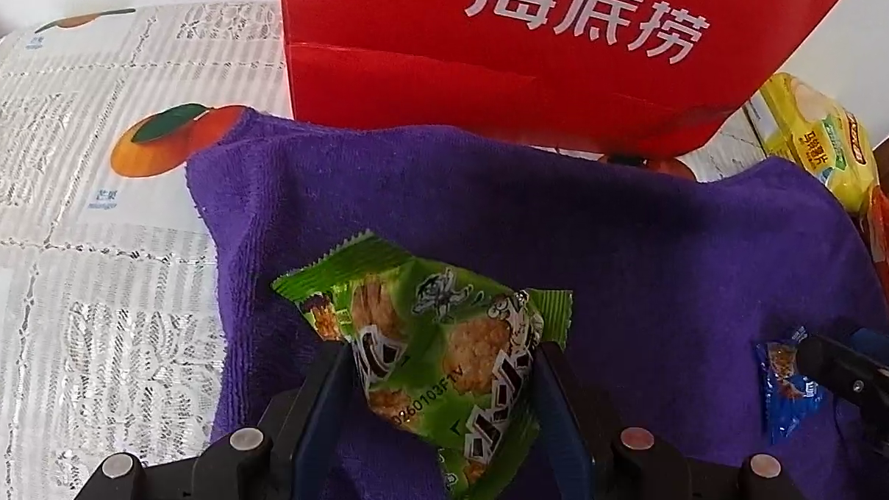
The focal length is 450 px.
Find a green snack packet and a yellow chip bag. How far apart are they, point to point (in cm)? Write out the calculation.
Green snack packet: at (445, 342), depth ≈ 10.6 cm
Yellow chip bag: at (801, 126), depth ≈ 24.4 cm
Gap across the image ≈ 28.4 cm
Depth gap = 24.4 − 10.6 = 13.8 cm
Distance = √(gap across the image² + depth gap²) = √(28.4² + 13.8²) = 31.6 cm
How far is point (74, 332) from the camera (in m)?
0.134
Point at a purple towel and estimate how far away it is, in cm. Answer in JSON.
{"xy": [678, 272], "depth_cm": 19.2}
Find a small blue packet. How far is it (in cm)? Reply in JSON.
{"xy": [793, 398], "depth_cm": 16.4}
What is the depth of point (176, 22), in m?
0.223
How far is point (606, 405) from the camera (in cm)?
8.5
